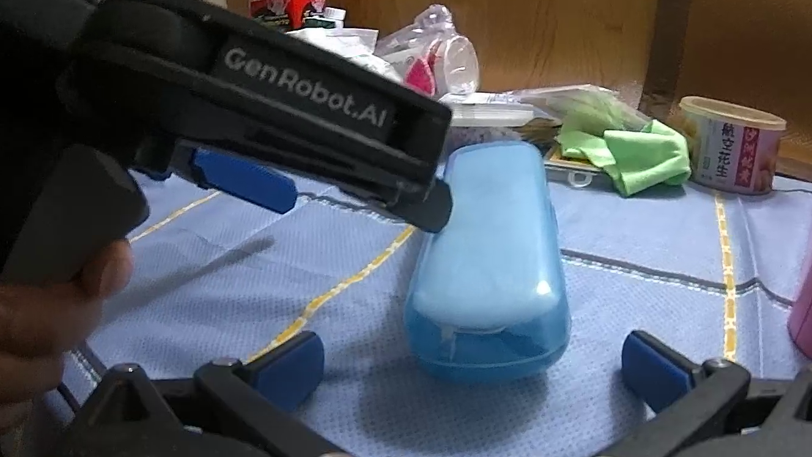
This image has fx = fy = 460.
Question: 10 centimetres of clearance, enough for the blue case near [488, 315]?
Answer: yes

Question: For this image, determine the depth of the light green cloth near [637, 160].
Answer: 27.3 centimetres, roughly.

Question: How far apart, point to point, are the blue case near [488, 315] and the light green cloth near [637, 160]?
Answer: I'd say 19.7 centimetres.

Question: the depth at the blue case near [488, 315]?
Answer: Around 11.6 centimetres.

